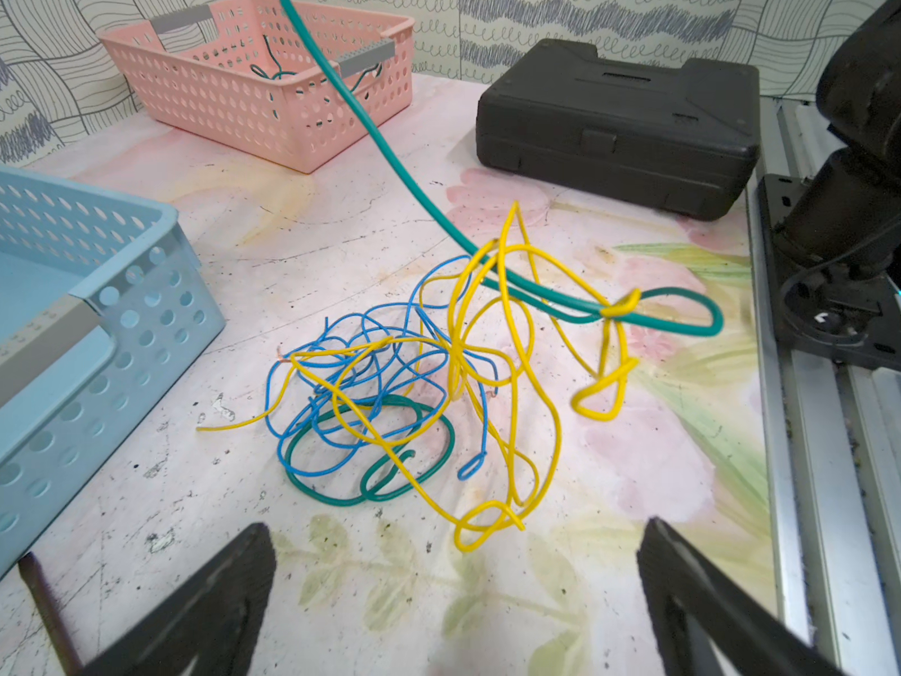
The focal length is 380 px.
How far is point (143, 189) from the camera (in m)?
0.372
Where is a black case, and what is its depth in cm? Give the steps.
Location: (645, 134)
Opposite edges: (478, 106), (758, 147)
Apparent size = √((758 - 478)² + (147 - 106)²) = 283 px
Real size ≈ 22.4 cm
Distance from the camera = focal length · real size / apparent size = 380 · 22.4 / 283 = 30.1 cm
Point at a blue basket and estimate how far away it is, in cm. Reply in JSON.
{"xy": [30, 240], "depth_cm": 27.8}
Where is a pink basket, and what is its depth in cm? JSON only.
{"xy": [289, 120], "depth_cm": 34.0}
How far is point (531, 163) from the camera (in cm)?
35.8
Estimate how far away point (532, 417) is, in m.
0.217
